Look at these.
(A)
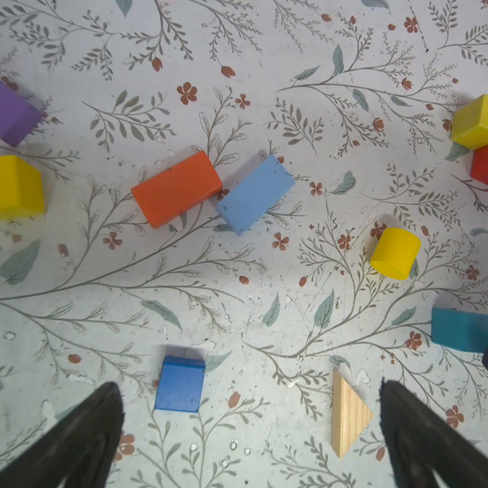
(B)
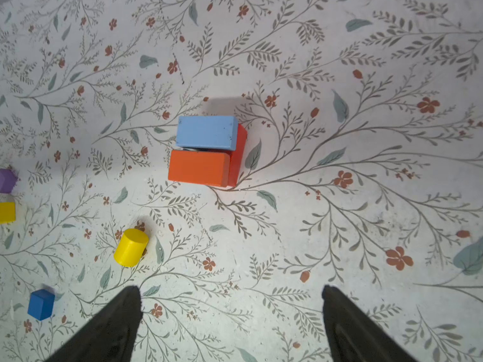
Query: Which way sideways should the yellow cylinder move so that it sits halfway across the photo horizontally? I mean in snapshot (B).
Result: right
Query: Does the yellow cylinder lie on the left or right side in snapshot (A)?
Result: right
